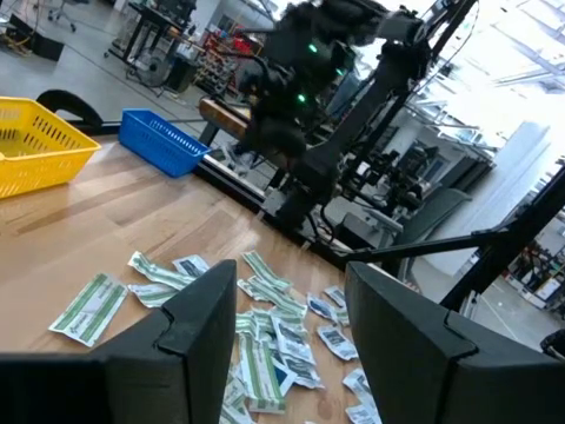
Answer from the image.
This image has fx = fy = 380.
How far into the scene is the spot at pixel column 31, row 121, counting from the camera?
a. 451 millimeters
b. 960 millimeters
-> a
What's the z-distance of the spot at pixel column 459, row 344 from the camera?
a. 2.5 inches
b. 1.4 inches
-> a
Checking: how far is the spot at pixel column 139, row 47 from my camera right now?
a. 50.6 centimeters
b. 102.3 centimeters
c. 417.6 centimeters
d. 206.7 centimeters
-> c
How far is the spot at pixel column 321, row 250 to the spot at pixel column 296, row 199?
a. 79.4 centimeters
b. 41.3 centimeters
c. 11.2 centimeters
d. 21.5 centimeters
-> c
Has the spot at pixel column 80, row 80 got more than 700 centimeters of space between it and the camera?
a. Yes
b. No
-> b
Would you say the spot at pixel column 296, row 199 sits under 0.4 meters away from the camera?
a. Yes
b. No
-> b
